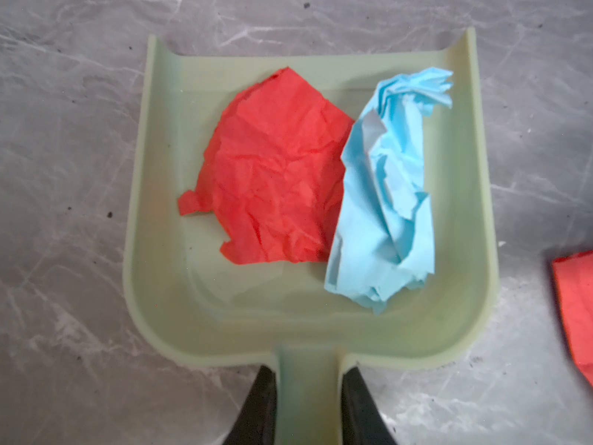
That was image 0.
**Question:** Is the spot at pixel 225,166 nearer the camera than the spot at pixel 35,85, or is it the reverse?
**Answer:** The spot at pixel 225,166 is closer.

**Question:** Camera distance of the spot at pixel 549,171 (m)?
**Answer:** About 0.101 m.

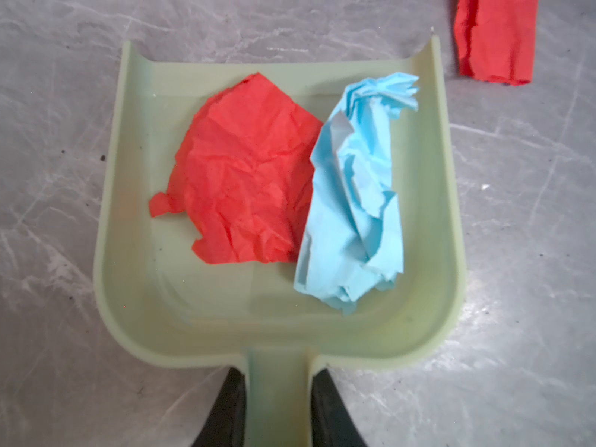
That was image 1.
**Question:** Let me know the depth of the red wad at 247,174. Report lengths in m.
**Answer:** I'd say 0.092 m.

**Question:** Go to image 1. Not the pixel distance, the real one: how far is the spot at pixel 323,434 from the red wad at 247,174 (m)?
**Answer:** Looks like 0.078 m.

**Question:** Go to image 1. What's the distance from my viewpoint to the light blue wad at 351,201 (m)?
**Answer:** The depth is 0.083 m.

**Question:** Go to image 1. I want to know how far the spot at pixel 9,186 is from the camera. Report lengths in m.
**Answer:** Roughly 0.110 m.

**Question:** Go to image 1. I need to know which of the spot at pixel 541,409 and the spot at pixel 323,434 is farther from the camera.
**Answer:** The spot at pixel 541,409 is further away.

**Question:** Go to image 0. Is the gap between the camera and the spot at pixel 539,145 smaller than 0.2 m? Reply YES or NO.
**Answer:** YES

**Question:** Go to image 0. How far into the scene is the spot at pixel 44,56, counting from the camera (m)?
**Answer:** Around 0.122 m.

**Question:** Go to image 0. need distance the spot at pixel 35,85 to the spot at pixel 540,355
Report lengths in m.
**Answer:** About 0.256 m.

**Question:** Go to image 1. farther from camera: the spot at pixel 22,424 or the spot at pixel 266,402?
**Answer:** The spot at pixel 22,424, I'd say.

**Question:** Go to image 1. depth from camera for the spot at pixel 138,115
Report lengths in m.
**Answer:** About 0.100 m from the camera.

